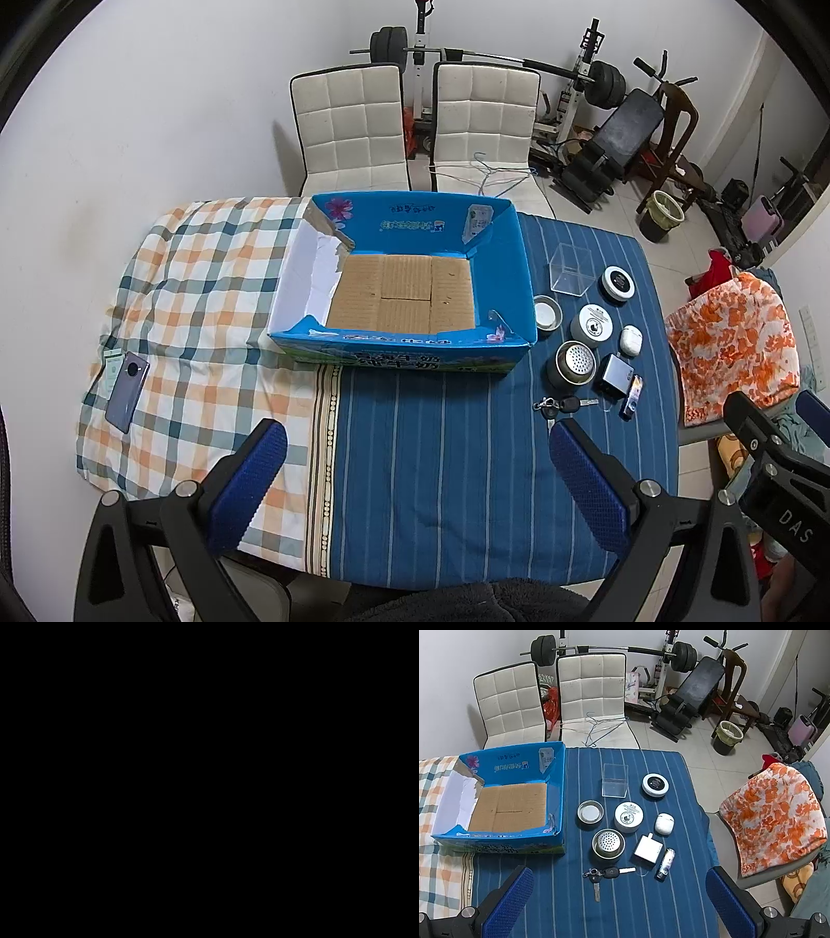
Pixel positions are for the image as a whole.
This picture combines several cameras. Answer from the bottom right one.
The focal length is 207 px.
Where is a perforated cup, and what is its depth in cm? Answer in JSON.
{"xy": [608, 844], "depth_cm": 42.1}
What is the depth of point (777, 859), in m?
0.553
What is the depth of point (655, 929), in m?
0.382
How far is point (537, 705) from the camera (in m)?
1.025
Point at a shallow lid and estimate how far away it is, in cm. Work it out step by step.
Location: (590, 811)
Endpoints: (577, 812), (603, 812)
Apparent size = 603 - 577 = 26 px
Actual size ~ 6.5 cm
Distance = focal length * actual size / apparent size = 207 * 6.5 / 26 = 51.8 cm
